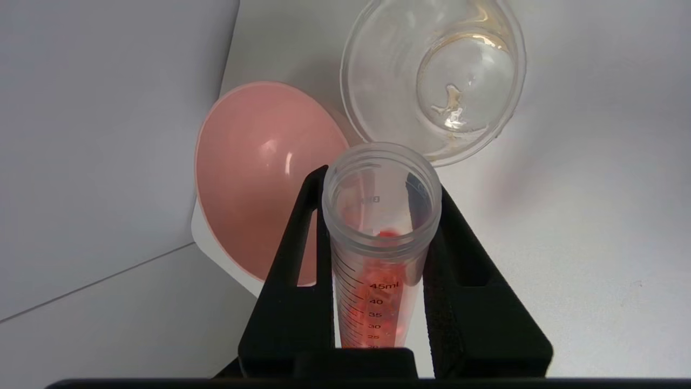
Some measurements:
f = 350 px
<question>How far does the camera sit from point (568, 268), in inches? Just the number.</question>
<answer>9.4</answer>
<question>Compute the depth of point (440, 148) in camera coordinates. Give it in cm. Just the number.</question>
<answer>26.0</answer>
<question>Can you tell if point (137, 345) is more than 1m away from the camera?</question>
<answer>No</answer>
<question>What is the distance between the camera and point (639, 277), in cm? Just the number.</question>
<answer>22.1</answer>
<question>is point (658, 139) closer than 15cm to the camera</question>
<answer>No</answer>
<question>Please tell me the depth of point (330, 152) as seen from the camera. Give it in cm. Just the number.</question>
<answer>28.6</answer>
